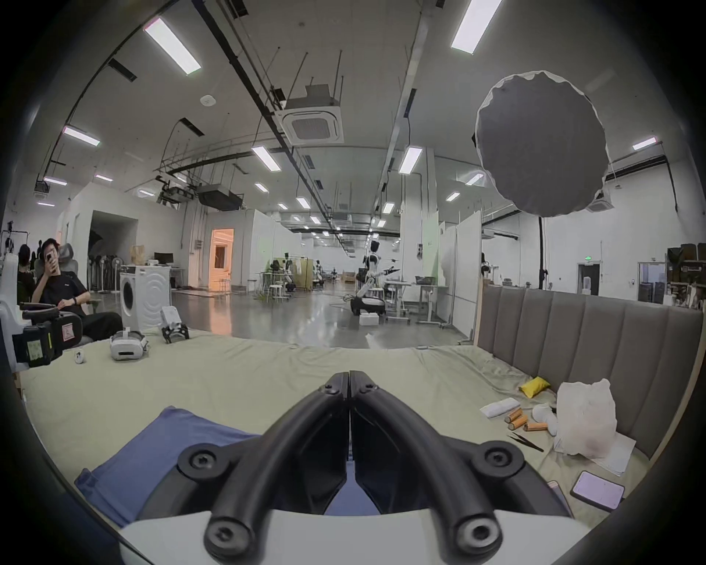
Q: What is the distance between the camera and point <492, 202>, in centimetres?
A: Roughly 676 centimetres.
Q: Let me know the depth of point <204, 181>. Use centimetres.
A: I'd estimate 563 centimetres.
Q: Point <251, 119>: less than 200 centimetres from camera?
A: Nope
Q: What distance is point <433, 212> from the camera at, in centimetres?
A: Close to 576 centimetres.
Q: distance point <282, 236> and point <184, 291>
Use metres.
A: 4.05 metres or so.
